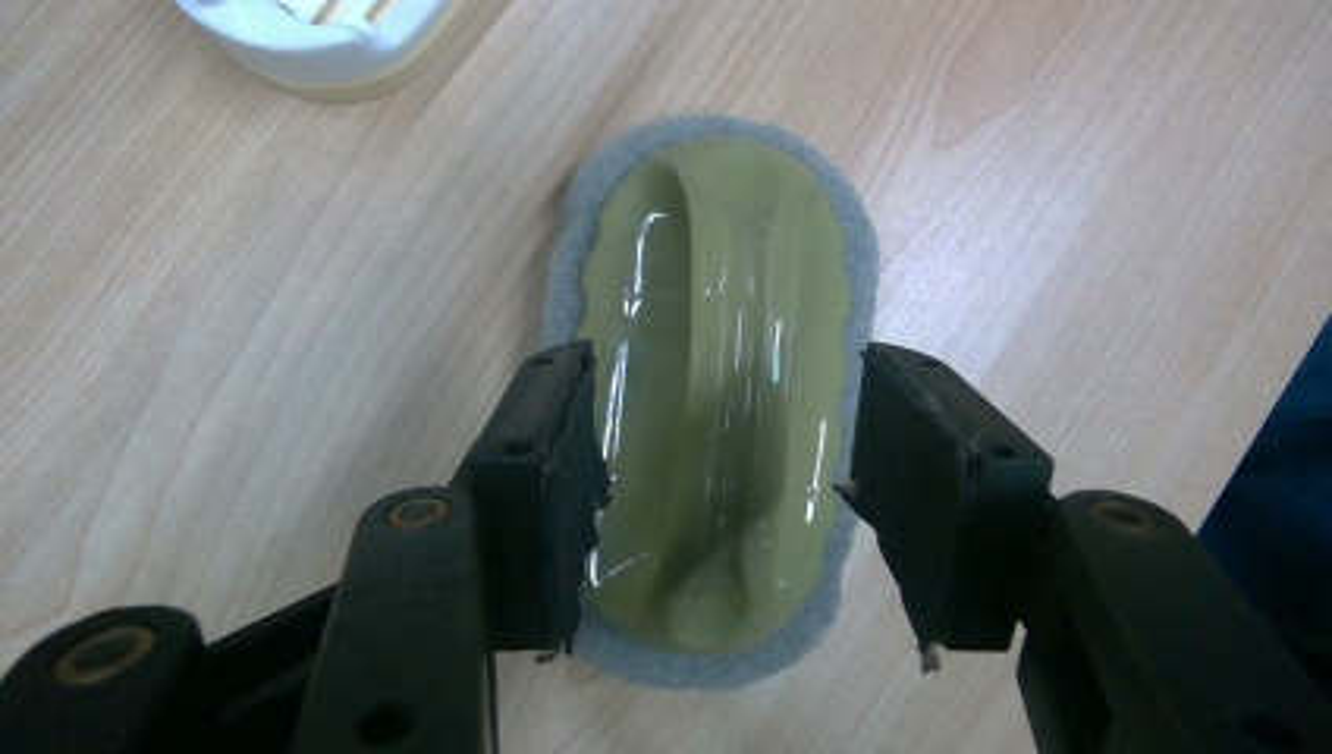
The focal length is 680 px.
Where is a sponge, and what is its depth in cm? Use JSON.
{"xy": [705, 626], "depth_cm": 14.3}
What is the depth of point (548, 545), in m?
0.08
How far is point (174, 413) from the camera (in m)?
0.17
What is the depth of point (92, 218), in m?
0.17
